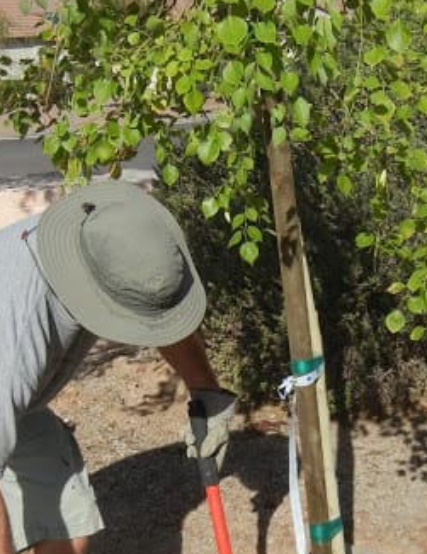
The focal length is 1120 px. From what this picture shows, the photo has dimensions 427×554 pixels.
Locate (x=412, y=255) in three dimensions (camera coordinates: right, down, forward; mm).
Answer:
(516, -54, 2932)

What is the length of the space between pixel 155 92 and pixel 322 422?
111 centimetres

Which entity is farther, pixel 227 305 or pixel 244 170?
pixel 227 305

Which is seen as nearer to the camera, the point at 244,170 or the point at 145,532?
the point at 244,170

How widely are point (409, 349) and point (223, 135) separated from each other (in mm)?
3387

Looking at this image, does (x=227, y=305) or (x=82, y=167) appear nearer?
(x=82, y=167)

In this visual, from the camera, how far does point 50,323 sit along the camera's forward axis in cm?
288

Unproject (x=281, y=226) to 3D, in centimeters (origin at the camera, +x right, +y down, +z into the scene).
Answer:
(19, -14, 323)

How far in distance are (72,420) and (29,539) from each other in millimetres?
2968

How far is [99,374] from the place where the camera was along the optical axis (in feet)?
23.0

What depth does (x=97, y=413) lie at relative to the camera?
6.44 meters

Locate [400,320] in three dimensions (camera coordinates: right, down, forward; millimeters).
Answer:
(498, 116, 2999)

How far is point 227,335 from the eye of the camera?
622 centimetres

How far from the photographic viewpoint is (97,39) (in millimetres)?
3326

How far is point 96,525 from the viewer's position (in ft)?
11.6

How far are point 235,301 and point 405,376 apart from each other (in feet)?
3.28

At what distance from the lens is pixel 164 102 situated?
330 cm

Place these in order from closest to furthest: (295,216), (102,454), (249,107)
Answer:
(249,107) < (295,216) < (102,454)

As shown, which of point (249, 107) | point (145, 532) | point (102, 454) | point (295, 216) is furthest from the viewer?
point (102, 454)

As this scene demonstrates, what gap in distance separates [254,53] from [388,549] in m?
2.51

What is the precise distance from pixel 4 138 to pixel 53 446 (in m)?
24.9

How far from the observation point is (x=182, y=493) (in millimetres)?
5163

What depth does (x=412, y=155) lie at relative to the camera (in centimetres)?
313
